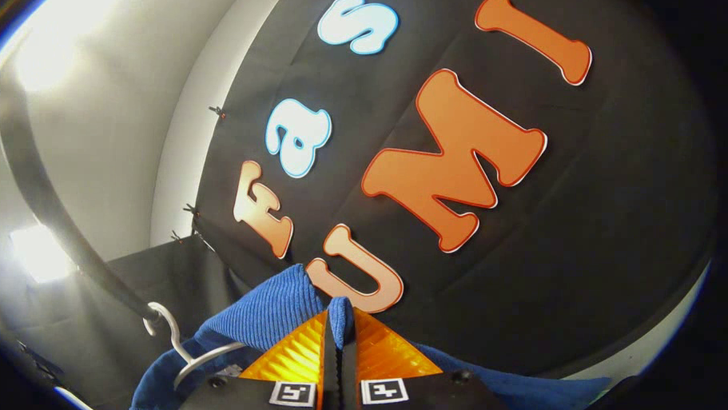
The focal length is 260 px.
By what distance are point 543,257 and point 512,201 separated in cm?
18.4

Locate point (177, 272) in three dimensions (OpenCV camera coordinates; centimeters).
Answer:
(-83.7, 35.8, 89.9)

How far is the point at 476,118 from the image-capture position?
497mm

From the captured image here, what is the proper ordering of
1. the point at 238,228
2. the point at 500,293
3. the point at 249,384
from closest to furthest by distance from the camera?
the point at 249,384 < the point at 500,293 < the point at 238,228

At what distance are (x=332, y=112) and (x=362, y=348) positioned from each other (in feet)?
2.157

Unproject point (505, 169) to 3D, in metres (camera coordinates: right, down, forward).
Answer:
(0.313, -0.086, 0.497)

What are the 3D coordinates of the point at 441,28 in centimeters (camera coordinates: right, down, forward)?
(20.7, -48.2, 46.3)

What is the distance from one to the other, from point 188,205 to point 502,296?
4.577ft

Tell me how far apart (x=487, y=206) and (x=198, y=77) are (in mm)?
1458

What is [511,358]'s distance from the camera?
59.5 cm

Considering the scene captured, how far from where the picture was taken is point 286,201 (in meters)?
0.765

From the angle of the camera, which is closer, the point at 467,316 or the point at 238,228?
the point at 467,316

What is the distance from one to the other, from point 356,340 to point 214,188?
1.055 metres

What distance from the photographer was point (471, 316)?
61.7cm

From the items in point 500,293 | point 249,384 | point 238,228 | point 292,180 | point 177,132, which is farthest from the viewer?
point 177,132

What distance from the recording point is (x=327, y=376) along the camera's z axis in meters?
0.074

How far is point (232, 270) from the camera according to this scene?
98.6 centimetres

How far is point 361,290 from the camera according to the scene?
71.4 centimetres

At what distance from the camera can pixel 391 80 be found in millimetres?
555

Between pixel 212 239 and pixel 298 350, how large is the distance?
1136mm

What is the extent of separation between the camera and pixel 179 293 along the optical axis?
0.828 meters

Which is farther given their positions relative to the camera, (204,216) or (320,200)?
(204,216)

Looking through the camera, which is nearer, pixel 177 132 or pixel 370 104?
pixel 370 104
